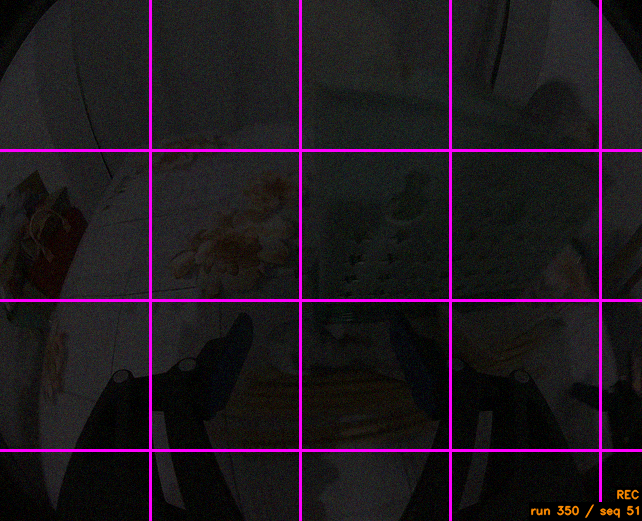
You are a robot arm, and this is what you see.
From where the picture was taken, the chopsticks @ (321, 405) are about 12.1 centimeters away.
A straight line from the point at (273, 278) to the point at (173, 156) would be 28.1 centimeters long.
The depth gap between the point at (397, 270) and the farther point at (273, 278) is 6.0 centimeters.
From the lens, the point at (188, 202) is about 23.4 centimeters away.
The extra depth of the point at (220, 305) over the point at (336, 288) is 3.2 centimeters.
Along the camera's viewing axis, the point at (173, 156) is 30.2 centimeters out.
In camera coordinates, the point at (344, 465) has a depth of 10.1 centimeters.
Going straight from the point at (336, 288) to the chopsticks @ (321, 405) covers 6.9 centimeters.
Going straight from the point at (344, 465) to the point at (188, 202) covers 27.0 centimeters.
